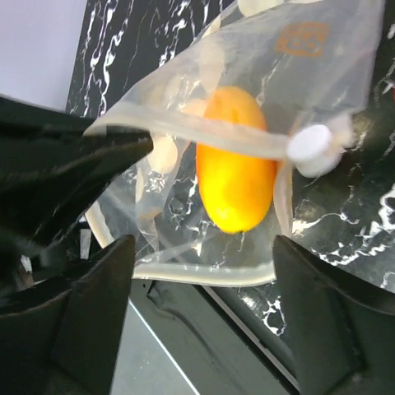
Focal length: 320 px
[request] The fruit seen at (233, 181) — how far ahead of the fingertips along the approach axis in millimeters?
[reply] 67
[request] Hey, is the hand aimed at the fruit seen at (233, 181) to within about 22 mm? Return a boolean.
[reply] false
